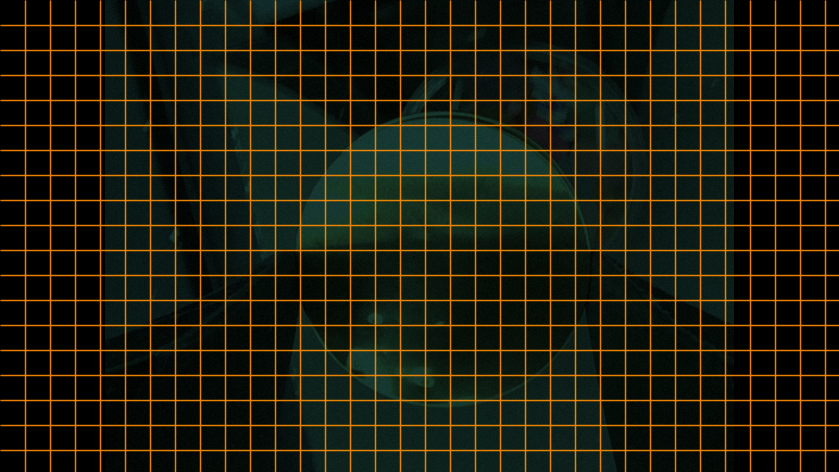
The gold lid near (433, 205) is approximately 8.0 cm in width.
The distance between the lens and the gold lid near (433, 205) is 13.9 cm.
